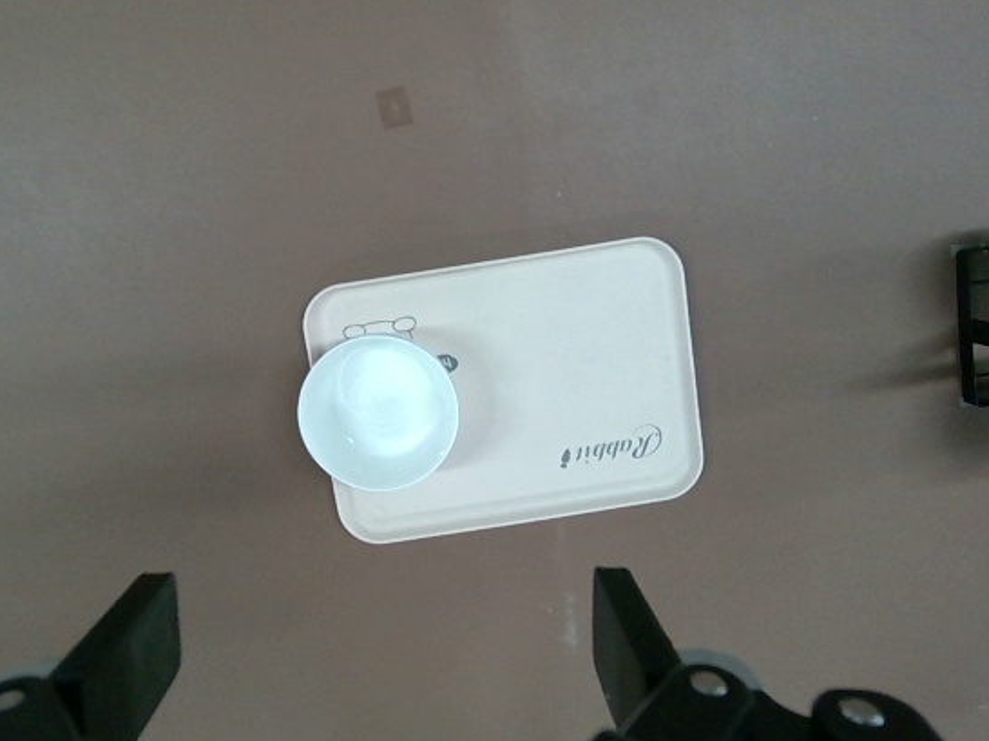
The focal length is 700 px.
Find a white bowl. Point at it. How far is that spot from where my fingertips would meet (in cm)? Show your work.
Where the fingertips would meet: at (389, 583), depth ~ 16.4 cm
White bowl: at (377, 399), depth ~ 56.0 cm
Forward = object depth - fingertip depth = 56.0 - 16.4 = 39.6 cm
Right of the fingertips ~ -3.4 cm
Down from the fingertips ~ 0.3 cm
Straight-line distance = sqrt(forward**2 + right**2 + down**2) = sqrt(39.6**2 + (-3.4)**2 + 0.3**2) = 39.7 cm
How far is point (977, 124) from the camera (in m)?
0.55
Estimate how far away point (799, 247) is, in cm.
56.2
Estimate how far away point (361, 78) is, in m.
0.54
